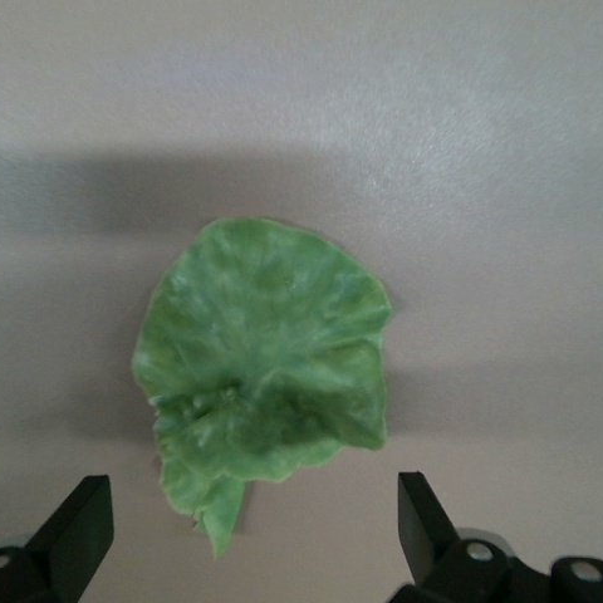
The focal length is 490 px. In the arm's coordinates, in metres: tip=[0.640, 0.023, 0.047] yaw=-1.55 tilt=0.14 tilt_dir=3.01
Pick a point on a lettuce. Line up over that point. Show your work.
Lettuce: pixel (260, 377)
Spot straight below the gripper: (264, 415)
Gap right in the picture ≈ -0.002 m
Gap up in the picture ≈ 0.016 m
Picture right, in the arm's axes = (cos(yaw), sin(yaw)) = (cos(-1.55), sin(-1.55)) = (0.021, -1.000)
Picture up, in the arm's axes = (-sin(yaw), cos(yaw)) = (1.000, 0.021)
Move = gap right × picture right + gap up × picture up = -0.002 × (0.021, -1.000) + 0.016 × (1.000, 0.021) = (0.016, 0.002) m
New position = tip + move = (0.640, 0.023) + (0.016, 0.002) = (0.656, 0.025) m
Length of the move = √(0.016² + 0.002²) = 0.016 m
Already lined up (within 0.02 m)? 0.016 < 0.02, so yes
